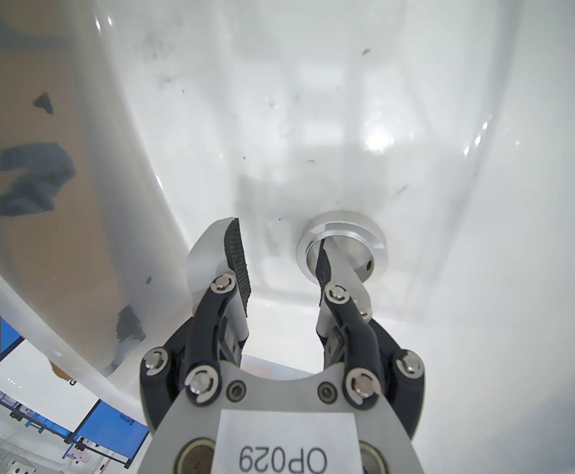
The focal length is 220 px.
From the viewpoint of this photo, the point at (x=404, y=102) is 0.083 meters away.
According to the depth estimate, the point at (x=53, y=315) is 0.095 meters from the camera.
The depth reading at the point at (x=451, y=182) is 0.094 meters.
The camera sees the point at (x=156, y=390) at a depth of 0.062 meters.
